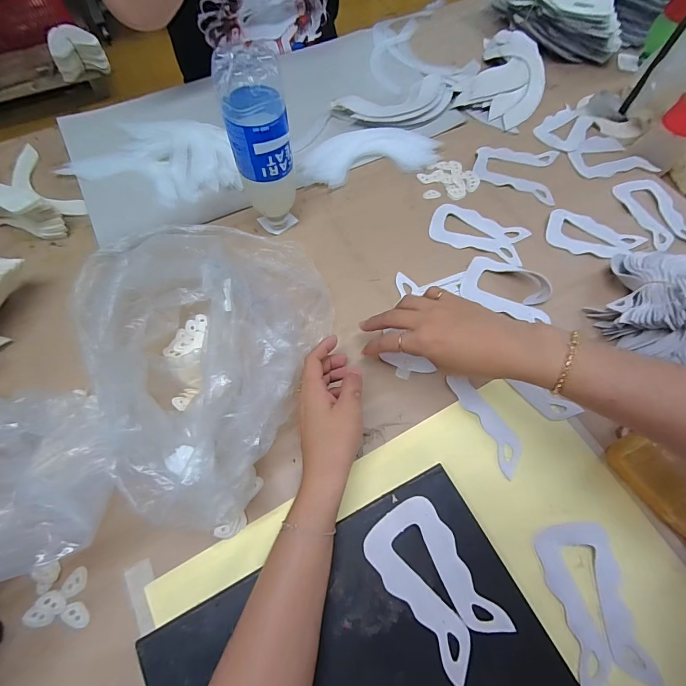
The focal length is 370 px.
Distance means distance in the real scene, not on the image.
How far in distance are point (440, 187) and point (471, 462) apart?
38.1 cm

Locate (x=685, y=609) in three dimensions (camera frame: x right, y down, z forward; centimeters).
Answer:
(30.6, 23.8, 32.6)

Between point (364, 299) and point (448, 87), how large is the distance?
1.376ft

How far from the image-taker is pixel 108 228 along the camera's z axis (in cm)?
49.1

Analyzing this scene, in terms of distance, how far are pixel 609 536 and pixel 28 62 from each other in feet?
7.89

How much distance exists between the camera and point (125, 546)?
339 millimetres

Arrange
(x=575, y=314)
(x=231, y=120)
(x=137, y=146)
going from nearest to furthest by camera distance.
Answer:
(x=231, y=120) → (x=575, y=314) → (x=137, y=146)

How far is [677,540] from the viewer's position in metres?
0.34

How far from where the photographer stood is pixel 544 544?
1.136ft

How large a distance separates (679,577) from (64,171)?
0.87m

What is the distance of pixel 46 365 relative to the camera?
42.4 cm

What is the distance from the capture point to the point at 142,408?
1.010 ft

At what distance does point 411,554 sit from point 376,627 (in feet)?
0.20

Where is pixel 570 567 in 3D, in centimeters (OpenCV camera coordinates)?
(21.2, 20.9, 33.9)

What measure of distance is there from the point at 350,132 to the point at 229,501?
541 mm

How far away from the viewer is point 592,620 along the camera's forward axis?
323mm

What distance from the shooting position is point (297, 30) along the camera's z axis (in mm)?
650

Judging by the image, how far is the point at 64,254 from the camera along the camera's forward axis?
48.1cm

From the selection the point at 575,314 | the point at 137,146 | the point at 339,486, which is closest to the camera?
the point at 339,486

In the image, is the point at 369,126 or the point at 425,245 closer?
the point at 425,245

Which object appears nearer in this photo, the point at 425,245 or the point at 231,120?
the point at 231,120

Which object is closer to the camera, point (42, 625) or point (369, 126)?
point (42, 625)

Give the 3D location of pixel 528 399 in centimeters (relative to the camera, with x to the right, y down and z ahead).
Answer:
(20.6, 6.3, 40.4)
